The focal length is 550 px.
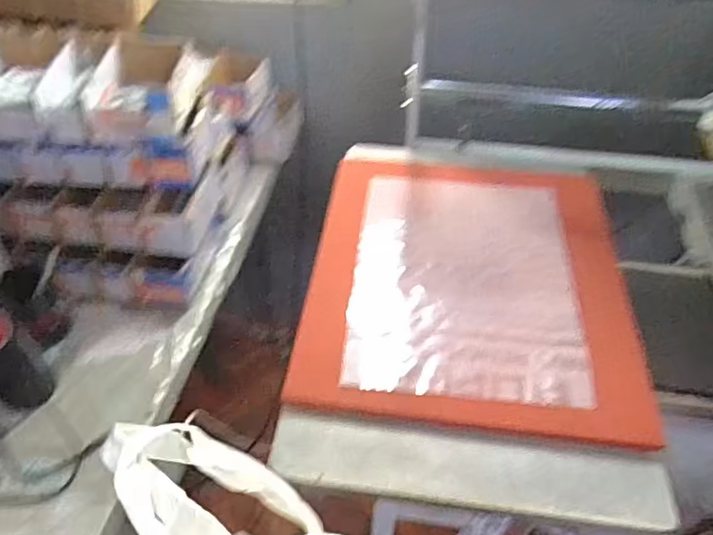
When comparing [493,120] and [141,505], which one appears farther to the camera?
[493,120]

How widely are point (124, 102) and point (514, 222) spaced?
1.883 feet

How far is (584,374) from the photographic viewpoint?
2.081ft

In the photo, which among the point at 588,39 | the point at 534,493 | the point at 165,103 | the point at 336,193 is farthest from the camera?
the point at 588,39

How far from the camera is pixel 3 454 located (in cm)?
69.9

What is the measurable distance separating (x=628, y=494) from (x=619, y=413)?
84mm

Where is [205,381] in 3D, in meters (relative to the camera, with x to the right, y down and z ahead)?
(-0.420, 0.318, 1.534)

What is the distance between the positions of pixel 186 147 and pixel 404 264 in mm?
350

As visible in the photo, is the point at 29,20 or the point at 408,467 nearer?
the point at 408,467

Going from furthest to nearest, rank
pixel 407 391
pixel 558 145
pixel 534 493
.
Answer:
pixel 558 145, pixel 407 391, pixel 534 493

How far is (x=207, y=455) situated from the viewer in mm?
542

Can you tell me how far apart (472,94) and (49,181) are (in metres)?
0.788

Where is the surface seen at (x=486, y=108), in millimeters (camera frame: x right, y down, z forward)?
(266, -327, 1140)

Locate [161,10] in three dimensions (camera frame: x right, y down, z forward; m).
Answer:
(-0.383, -0.505, 1.082)

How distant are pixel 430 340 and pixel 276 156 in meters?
0.635

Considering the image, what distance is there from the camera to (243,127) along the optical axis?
108.9 centimetres

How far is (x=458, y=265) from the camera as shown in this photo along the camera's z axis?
29.42 inches

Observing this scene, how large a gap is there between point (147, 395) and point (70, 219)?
0.281 meters

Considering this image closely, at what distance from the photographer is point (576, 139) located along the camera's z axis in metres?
1.130

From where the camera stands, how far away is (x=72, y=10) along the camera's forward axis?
1.034m

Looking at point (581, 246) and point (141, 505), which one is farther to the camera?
point (581, 246)

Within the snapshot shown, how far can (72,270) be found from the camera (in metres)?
0.814

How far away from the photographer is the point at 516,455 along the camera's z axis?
1.878 feet
